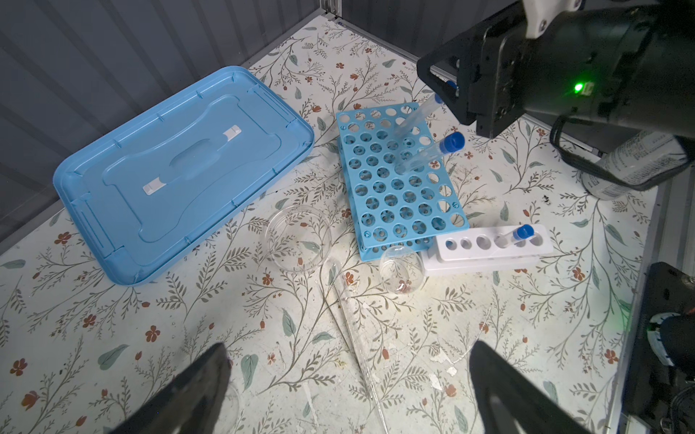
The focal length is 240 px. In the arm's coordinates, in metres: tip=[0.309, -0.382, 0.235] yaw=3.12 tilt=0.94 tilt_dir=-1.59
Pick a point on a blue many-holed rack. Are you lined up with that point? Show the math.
Blue many-holed rack: at (402, 184)
Going straight down, the gripper lands at: (345, 353)
Gap right in the image ≈ 0.074 m
Gap up in the image ≈ 0.181 m
Image right, in the arm's axes = (cos(yaw), sin(yaw)) = (cos(3.12), sin(3.12)) = (-1.000, 0.022)
Image up, in the arm's axes = (-sin(yaw), cos(yaw)) = (-0.022, -1.000)
Move = gap right × image right + gap up × image up = 0.074 × (-1.000, 0.022) + 0.181 × (-0.022, -1.000) = (-0.078, -0.179) m
New position = tip + move = (0.309, -0.382) + (-0.078, -0.179) = (0.231, -0.561) m
Length of the move = √((-0.078)² + (-0.179)²) = 0.195 m
Lined up (within 0.02 m)? 0.195 ≥ 0.02, so no
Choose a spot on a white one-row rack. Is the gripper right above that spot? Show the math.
White one-row rack: at (489, 247)
Going straight down, the gripper lands at: (345, 353)
Gap right in the image ≈ 0.174 m
Gap up in the image ≈ 0.105 m
Image right, in the arm's axes = (cos(yaw), sin(yaw)) = (cos(3.12), sin(3.12)) = (-1.000, 0.022)
Image up, in the arm's axes = (-sin(yaw), cos(yaw)) = (-0.022, -1.000)
Move = gap right × image right + gap up × image up = 0.174 × (-1.000, 0.022) + 0.105 × (-0.022, -1.000) = (-0.176, -0.101) m
New position = tip + move = (0.309, -0.382) + (-0.176, -0.101) = (0.133, -0.483) m
Length of the move = √((-0.176)² + (-0.101)²) = 0.203 m
Lined up (within 0.02 m)? 0.203 ≥ 0.02, so no
